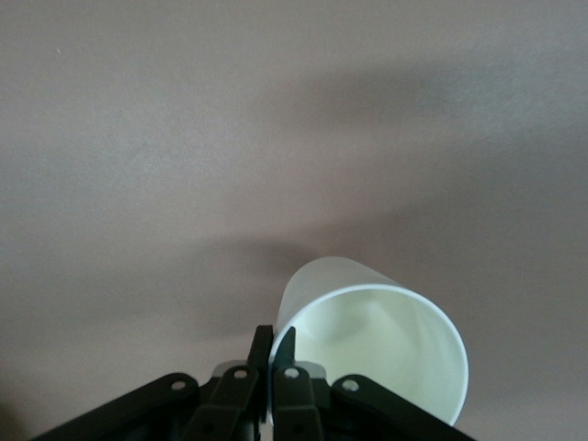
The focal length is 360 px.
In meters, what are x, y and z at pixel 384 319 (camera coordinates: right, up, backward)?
(0.052, -0.056, -0.210)

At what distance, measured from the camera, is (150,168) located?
0.231 metres

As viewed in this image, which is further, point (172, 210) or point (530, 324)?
point (530, 324)

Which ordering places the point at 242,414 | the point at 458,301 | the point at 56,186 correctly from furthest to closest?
the point at 458,301 > the point at 56,186 > the point at 242,414

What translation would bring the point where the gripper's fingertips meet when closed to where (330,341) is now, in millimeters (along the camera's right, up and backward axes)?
(31, -12, -61)

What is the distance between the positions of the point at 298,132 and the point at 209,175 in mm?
64

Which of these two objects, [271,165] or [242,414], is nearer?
[242,414]

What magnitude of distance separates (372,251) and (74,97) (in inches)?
8.49

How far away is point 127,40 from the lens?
0.211 metres

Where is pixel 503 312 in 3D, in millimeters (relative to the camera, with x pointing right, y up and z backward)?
(152, -65, -260)

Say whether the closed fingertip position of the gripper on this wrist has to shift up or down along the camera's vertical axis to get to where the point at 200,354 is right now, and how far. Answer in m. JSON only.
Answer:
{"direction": "down", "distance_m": 0.036}

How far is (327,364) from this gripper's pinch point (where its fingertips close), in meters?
0.060

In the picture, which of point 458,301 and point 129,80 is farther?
point 458,301

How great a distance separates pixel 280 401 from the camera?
104 mm

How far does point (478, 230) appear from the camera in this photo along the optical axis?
0.798 feet

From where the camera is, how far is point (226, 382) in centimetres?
11.6

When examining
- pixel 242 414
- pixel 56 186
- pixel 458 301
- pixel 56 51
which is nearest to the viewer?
pixel 242 414

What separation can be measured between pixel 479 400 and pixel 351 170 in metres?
0.211

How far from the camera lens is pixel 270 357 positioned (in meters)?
0.134

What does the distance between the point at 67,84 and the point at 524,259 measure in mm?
323

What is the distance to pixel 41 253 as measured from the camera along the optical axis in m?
0.246

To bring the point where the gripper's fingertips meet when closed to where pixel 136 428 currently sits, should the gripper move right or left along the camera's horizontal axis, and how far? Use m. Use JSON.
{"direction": "left", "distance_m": 0.033}

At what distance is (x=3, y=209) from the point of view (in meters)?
0.237

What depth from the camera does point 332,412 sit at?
10.8cm

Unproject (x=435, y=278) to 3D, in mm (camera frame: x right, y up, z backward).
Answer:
(99, -39, -253)

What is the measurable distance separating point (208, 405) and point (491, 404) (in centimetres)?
27.4

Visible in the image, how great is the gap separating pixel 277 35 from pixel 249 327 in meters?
0.197
